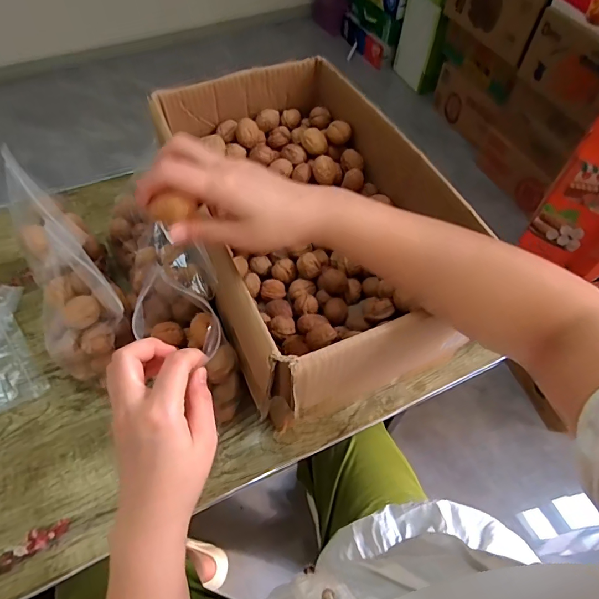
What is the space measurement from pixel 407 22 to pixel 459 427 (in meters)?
1.991

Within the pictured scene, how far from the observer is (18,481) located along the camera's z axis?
0.448 metres

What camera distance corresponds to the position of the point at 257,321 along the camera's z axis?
0.345 meters

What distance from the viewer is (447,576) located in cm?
26.8

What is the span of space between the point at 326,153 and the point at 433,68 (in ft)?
6.111

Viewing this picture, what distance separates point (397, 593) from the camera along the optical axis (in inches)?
10.56

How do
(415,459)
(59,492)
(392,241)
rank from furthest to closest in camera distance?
1. (415,459)
2. (59,492)
3. (392,241)

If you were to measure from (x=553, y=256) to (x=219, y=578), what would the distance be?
43.17 inches

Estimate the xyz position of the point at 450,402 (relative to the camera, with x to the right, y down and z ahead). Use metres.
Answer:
(0.434, 0.296, 1.208)

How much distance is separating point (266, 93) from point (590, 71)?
1.276 meters

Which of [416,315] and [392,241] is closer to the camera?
[392,241]

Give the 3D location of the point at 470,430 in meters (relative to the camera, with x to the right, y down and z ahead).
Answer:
(0.485, 0.372, 1.196)

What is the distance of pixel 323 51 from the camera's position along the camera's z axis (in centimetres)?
244.3

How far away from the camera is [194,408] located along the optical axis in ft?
1.063

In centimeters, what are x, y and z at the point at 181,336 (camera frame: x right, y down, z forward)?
(-12.6, 3.9, 44.7)

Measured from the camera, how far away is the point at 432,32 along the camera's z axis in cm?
200.0

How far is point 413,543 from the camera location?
1.080ft

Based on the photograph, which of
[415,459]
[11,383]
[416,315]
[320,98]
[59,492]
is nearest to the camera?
[416,315]

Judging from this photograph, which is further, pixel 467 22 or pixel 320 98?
pixel 467 22

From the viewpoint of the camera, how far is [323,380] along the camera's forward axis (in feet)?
1.178

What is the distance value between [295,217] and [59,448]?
1.249 ft

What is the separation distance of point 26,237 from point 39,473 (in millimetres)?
262

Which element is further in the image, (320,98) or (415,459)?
(415,459)
